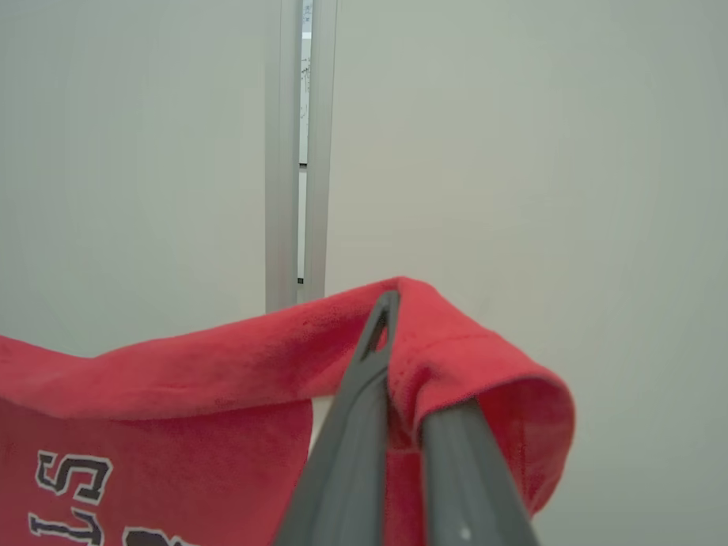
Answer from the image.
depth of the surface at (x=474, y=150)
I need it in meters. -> 0.422 m
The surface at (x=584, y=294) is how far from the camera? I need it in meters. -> 0.412 m
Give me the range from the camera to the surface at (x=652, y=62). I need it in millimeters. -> 359 mm
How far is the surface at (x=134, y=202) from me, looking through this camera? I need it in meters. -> 0.563 m
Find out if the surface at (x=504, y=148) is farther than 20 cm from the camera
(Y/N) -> Y
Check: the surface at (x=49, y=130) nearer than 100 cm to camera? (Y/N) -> Y
